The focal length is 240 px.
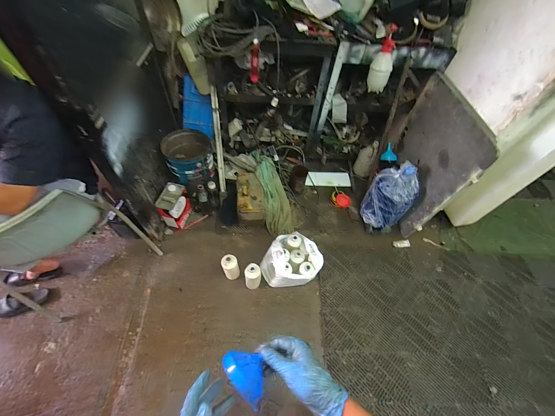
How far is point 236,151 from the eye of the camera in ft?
6.236

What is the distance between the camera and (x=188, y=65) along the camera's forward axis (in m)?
1.457

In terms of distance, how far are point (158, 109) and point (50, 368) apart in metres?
1.396

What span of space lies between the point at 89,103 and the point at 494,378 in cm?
213.3

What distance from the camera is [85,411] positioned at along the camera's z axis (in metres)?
1.044

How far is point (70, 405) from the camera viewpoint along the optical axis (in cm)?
104.7

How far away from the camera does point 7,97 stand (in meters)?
0.661

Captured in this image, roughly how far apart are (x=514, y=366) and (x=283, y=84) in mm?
2009

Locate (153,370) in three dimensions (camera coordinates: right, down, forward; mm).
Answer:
(-596, 777, 1145)

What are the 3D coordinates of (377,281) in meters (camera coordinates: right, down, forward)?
(0.606, 0.449, 1.457)

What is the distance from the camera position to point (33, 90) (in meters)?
0.713

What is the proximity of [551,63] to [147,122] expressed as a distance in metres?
1.732

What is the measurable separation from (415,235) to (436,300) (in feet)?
1.491

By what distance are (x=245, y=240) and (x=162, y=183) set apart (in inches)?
24.14

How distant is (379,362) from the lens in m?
1.201

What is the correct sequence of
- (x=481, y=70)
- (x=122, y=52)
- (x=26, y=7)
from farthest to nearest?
(x=481, y=70) → (x=122, y=52) → (x=26, y=7)

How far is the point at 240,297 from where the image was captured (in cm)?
134.0

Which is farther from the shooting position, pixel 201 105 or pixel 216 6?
pixel 201 105

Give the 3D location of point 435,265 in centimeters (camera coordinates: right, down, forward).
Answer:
(101.2, 36.8, 152.8)

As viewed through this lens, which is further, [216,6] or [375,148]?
[375,148]

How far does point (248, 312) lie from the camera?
1.314 meters

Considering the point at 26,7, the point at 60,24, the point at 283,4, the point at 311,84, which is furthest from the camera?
the point at 311,84
